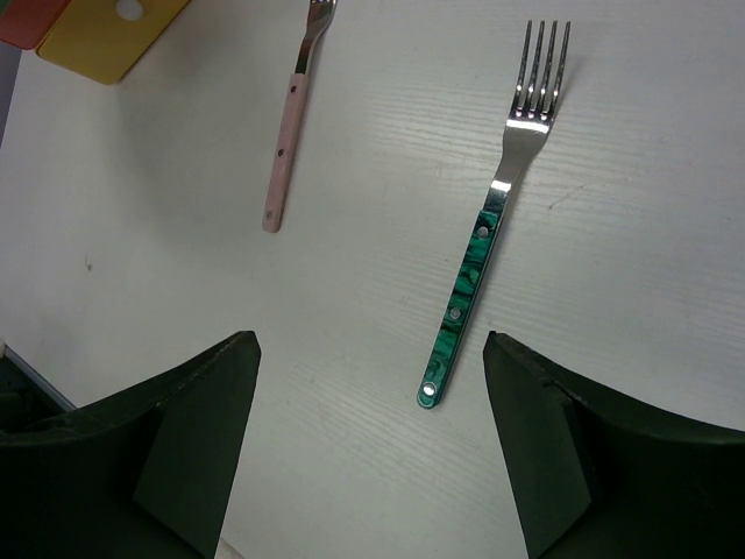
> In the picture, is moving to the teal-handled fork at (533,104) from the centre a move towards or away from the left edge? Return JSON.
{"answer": "away from"}
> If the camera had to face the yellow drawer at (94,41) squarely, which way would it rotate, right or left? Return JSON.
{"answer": "left"}
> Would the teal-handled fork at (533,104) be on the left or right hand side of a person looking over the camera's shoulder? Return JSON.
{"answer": "right"}
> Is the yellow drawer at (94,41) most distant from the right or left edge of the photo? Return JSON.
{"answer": "right"}
